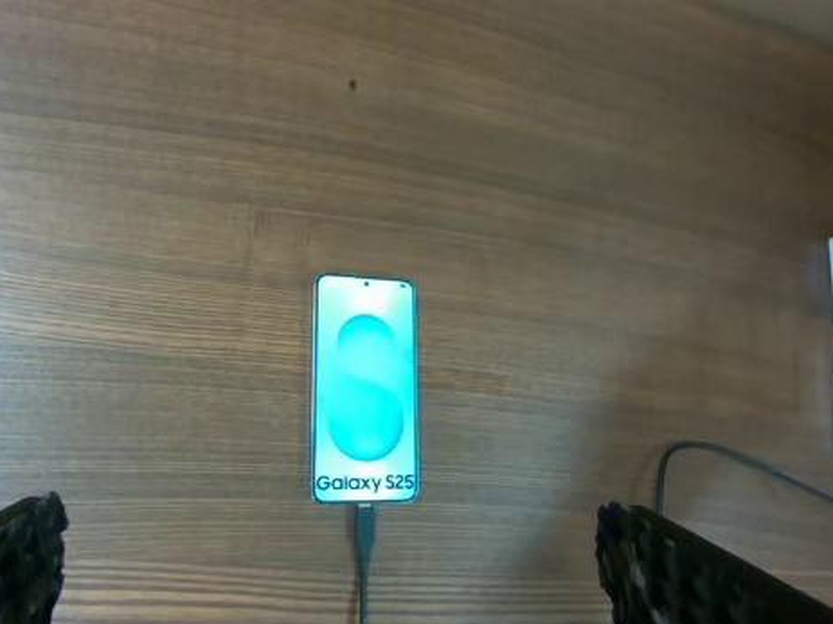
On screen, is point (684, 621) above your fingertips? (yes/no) No.
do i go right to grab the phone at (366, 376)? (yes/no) Yes.
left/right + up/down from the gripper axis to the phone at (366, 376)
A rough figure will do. Go 2 cm right and 13 cm down.
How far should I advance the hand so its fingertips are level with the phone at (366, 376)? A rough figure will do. Roughly 26 cm ahead of the tips.
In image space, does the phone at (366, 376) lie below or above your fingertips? The phone at (366, 376) appears above the fingertips in the photo.
